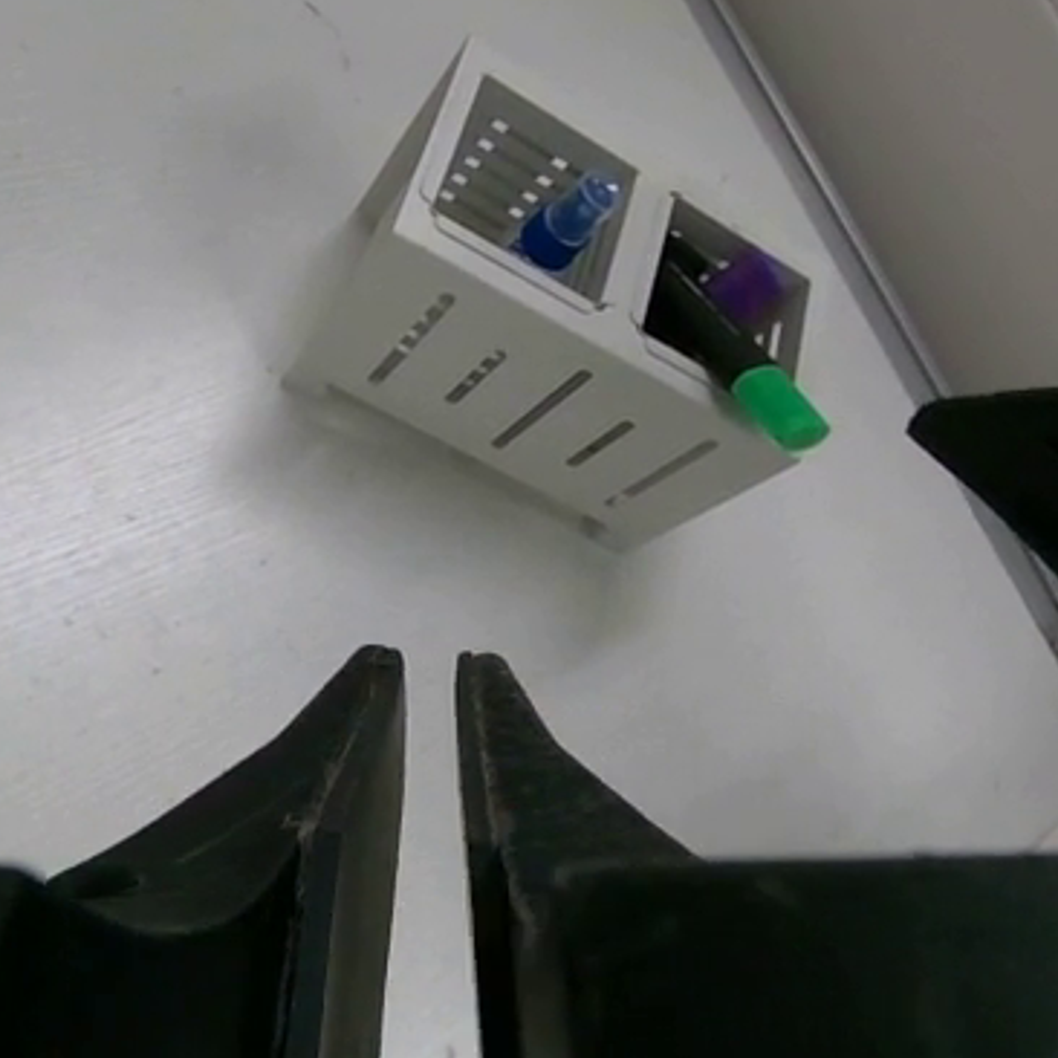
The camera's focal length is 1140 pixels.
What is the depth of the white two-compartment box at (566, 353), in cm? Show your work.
True span ≈ 15.2 cm
Edges: (506, 476), (661, 163)
Span in the image = √((661 - 506)² + (476 - 163)²) = 349 px
Depth = focal length · true span / span in the image = 1140 · 15.2 / 349 = 49.7 cm
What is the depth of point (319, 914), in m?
0.07
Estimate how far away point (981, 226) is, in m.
0.70
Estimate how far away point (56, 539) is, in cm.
44.4
